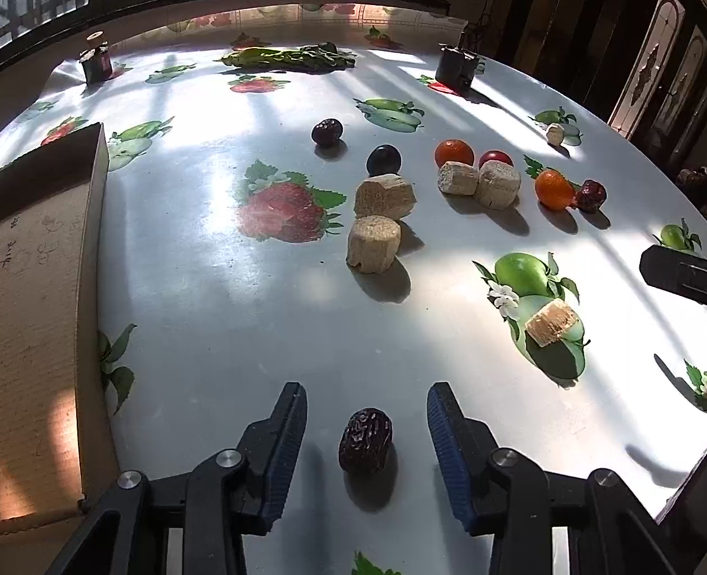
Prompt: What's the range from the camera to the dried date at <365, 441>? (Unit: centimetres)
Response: About 11.4 cm.

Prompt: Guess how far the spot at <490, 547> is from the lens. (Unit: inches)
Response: About 4.0 in.

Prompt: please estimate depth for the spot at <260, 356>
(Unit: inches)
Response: About 5.8 in.

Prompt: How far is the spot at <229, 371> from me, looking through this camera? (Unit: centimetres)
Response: About 14.1 cm.

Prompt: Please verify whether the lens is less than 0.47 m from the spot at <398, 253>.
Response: Yes.

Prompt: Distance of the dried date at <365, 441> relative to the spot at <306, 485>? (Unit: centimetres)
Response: About 3.0 cm.

